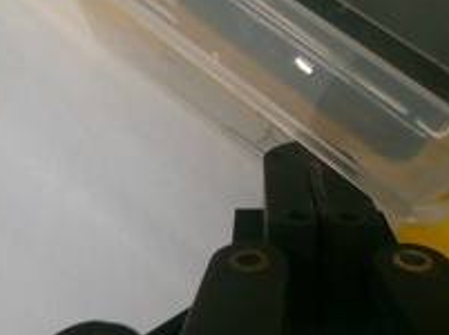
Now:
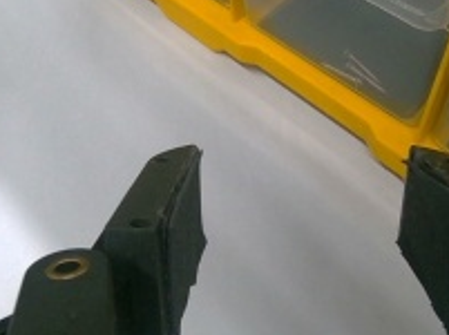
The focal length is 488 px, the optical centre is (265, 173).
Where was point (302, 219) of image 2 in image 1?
hidden
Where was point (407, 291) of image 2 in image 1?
out of view
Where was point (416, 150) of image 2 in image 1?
on the gripper
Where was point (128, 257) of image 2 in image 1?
on the gripper
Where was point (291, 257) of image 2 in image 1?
out of view
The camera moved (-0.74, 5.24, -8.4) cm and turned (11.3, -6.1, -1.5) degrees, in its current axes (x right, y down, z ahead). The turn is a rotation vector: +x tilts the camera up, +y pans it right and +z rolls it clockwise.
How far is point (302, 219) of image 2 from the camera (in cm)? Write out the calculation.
Same point in image 1: hidden, so can't triangulate
Depth ≈ 23.1 cm
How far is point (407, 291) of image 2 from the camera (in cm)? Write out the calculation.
Same point in image 1: out of view, so can't triangulate
Depth ≈ 21.0 cm
